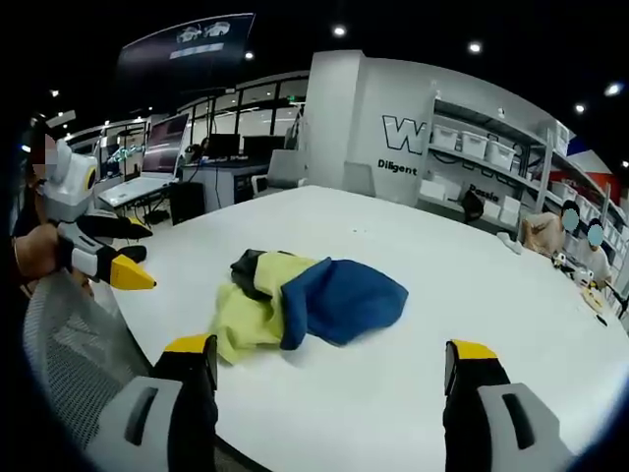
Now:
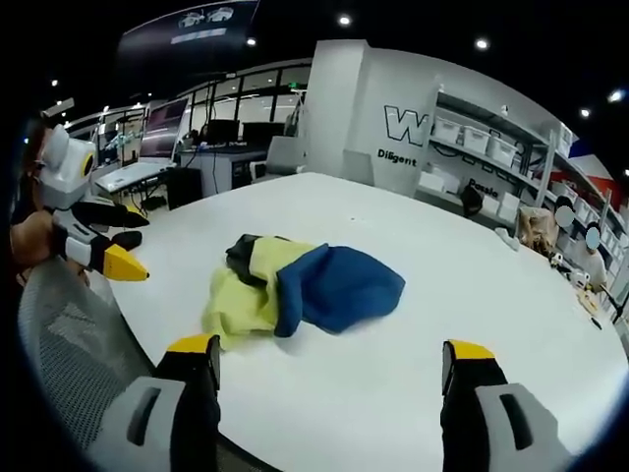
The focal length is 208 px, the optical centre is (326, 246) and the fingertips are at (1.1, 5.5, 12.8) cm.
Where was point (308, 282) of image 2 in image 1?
[313, 295]
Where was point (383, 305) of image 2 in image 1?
[387, 316]
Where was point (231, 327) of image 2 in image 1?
[237, 341]
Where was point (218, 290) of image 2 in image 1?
[224, 305]
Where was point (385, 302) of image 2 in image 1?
[389, 313]
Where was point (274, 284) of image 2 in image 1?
[279, 298]
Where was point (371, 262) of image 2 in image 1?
[374, 274]
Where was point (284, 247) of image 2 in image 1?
[288, 261]
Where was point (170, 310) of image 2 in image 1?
[176, 324]
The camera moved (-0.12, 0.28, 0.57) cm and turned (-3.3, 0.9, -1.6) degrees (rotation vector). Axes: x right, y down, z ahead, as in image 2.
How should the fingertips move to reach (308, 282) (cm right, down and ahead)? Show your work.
In image 1: (313, 295)
Lens distortion: small
Corrected for the turn = (313, 295) rotated by (3.3, -0.9, 1.6) degrees = (309, 282)
Parallax in x = 309 - 308 = 1 px, too small to triangulate
Depth ≈ 28.8 cm
Right of the camera = (x - centre x) · depth / focal length = (308 - 326) · 28.8 / 208 = -2.5 cm
Down from the camera = (y - centre y) · depth / focal length = (282 - 246) · 28.8 / 208 = 5.0 cm
Offset = (right, down, depth) - fingertips = (-2.5, 5.0, 28.8) - (1.1, 5.5, 12.8) = (-3.6, -0.5, 16.0) cm
Between the fingers? no
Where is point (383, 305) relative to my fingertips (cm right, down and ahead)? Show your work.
In image 1: (387, 316)
Lens distortion: small
Corrected for the turn = (387, 316) rotated by (3.3, -0.9, 1.6) degrees = (381, 304)
Parallax in x = 381 - 383 = -2 px, too small to triangulate
Depth ≈ 29.3 cm
Right of the camera ≈ 8.6 cm
Down from the camera ≈ 8.8 cm
Offset = (right, down, depth) - fingertips = (8.6, 8.8, 29.3) - (1.1, 5.5, 12.8) = (7.5, 3.3, 16.5) cm
Between the fingers? no
